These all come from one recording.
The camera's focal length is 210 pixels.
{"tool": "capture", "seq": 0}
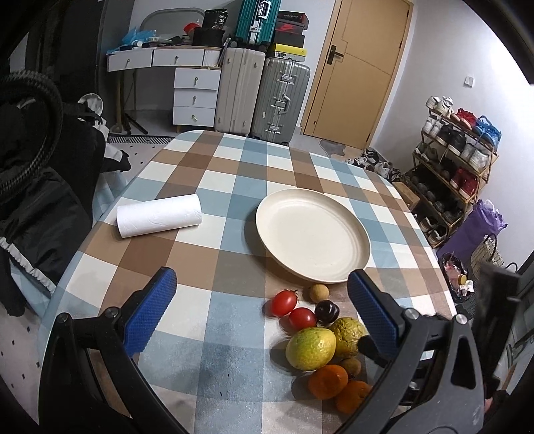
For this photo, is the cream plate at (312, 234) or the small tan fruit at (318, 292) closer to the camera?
small tan fruit
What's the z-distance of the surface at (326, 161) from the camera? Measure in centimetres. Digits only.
59.2
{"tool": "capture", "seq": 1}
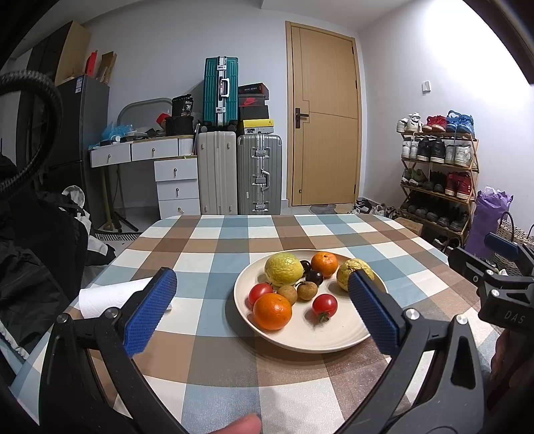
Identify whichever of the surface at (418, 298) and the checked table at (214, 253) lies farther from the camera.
checked table at (214, 253)
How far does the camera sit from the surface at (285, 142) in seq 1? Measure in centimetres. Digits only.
205.0
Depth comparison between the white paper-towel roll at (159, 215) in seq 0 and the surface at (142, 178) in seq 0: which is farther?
surface at (142, 178) in seq 0
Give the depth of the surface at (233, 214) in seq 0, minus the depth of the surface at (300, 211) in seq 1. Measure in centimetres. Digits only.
-177.6
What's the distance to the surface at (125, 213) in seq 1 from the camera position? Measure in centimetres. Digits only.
183.2
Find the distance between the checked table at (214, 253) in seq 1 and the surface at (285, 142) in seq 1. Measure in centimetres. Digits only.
188.2
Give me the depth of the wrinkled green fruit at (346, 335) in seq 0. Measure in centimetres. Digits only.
17.3
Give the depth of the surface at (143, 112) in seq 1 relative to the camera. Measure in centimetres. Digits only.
160.4
